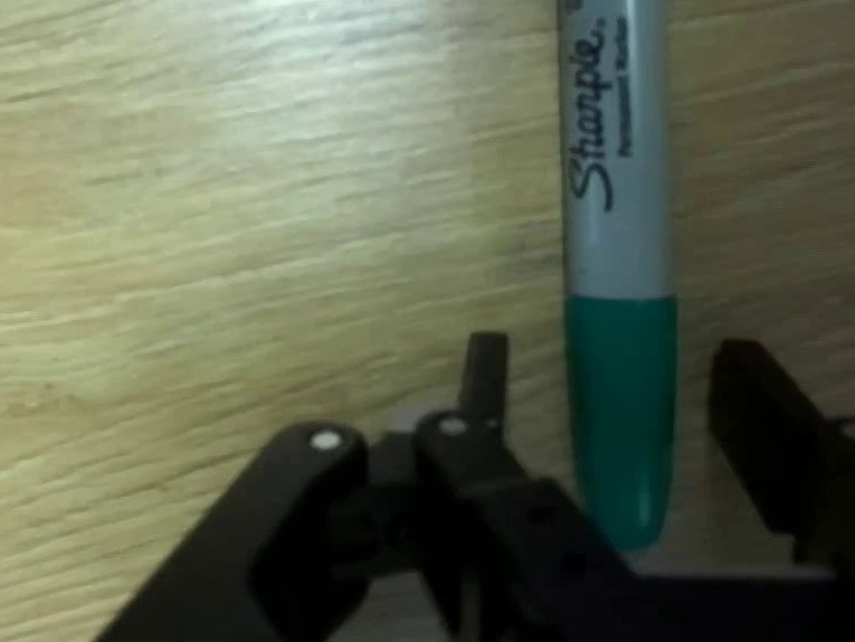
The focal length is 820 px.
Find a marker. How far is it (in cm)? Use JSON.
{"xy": [634, 379], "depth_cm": 15.8}
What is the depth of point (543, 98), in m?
0.16
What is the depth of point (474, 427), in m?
0.12
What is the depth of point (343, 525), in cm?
10.8
